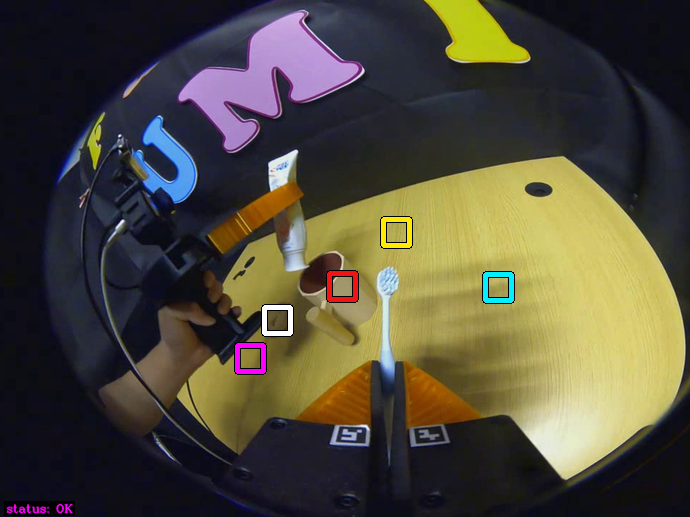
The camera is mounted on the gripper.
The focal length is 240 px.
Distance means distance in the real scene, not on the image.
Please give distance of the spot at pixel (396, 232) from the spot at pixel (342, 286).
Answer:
204 millimetres
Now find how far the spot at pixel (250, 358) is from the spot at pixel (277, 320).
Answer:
118 millimetres
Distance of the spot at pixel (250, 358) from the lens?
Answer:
416 millimetres
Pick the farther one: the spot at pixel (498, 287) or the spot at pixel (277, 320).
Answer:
the spot at pixel (277, 320)
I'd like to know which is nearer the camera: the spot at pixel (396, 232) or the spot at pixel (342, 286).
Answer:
the spot at pixel (342, 286)
